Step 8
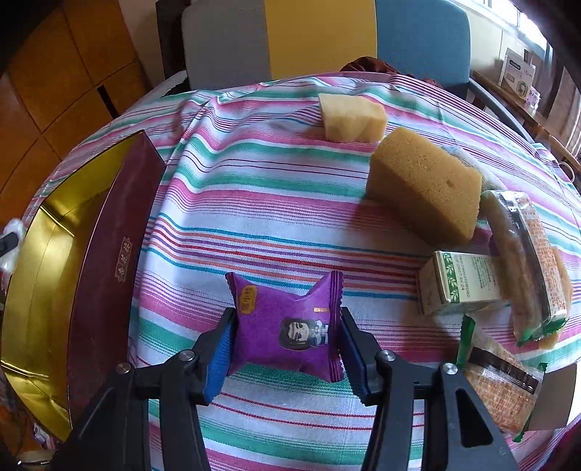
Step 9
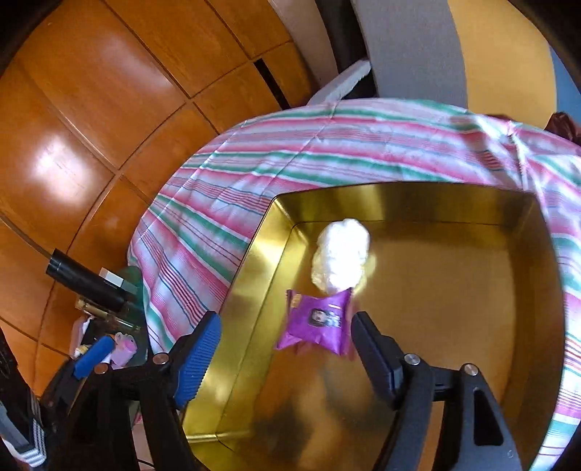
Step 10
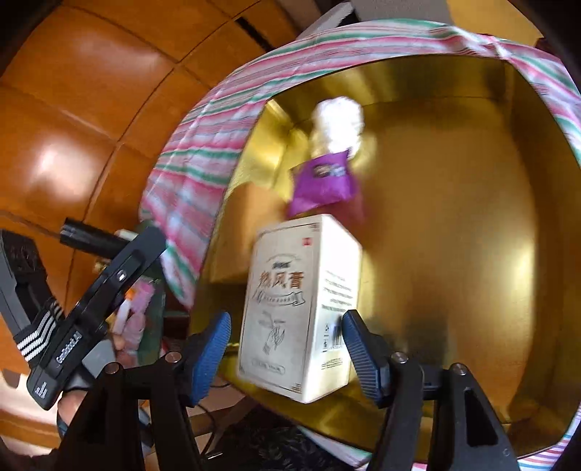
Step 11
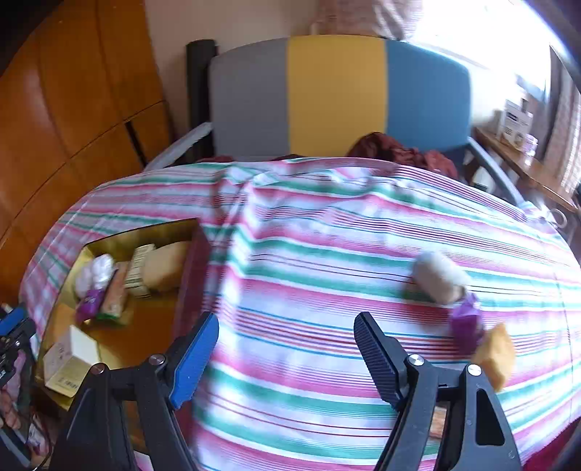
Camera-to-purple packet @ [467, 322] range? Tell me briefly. Around 17 centimetres.
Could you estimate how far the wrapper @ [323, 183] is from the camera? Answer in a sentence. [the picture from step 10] The depth is 16 centimetres.
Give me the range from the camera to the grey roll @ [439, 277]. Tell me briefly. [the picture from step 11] 20 centimetres or so.
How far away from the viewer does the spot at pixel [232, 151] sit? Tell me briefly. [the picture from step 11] Estimated at 94 centimetres.
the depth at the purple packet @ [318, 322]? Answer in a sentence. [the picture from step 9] It's about 17 centimetres away.
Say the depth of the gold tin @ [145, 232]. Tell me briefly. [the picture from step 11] Roughly 29 centimetres from the viewpoint.
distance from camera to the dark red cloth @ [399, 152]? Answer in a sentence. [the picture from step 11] The depth is 49 centimetres.
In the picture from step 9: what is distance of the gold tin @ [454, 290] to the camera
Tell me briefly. Somewhere near 15 centimetres.
